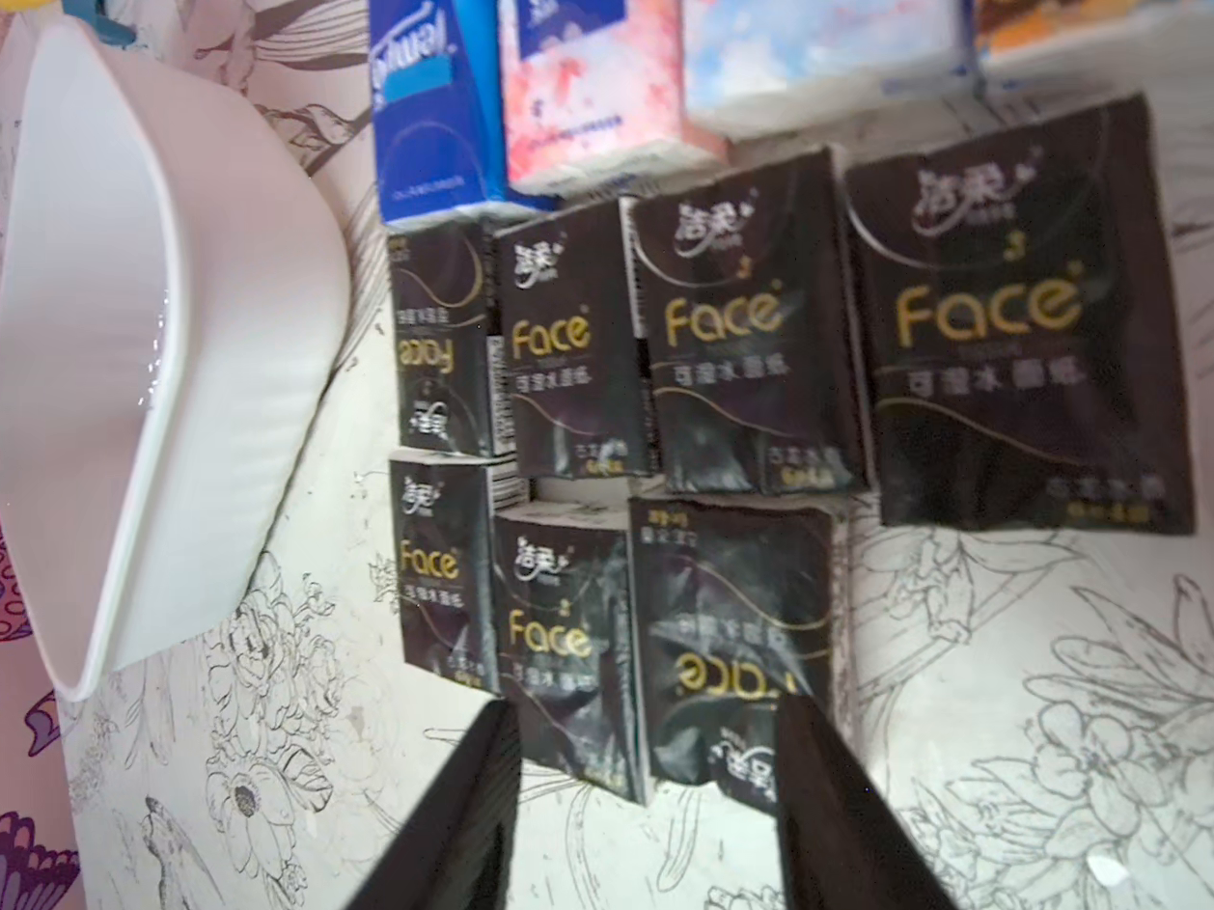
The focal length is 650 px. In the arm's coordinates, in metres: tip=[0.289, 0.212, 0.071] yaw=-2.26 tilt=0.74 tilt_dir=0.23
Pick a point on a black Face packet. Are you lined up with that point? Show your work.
Black Face packet: at (1013, 263)
Where the gripper would land if it went straight down: (778, 630)
Error right in the picture ≈ 0.040 m
Error up in the picture ≈ 0.066 m
Picture right, in the arm's axes = (cos(yaw), sin(yaw)) = (cos(-2.26), sin(-2.26)) = (-0.636, -0.772)
Picture up, in the arm's axes = (-sin(yaw), cos(yaw)) = (0.772, -0.636)
Move = error right * picture right + error up * picture up = 0.040 * (-0.636, -0.772) + 0.066 * (0.772, -0.636) = (0.026, -0.073) m
Goal = tip + move = (0.289, 0.212) + (0.026, -0.073) = (0.315, 0.139) m
Length of the move = sqrt(0.026^2 + (-0.073)^2) = 0.077 m
Lined up (within 0.02 m)? 0.077 >= 0.02, so no
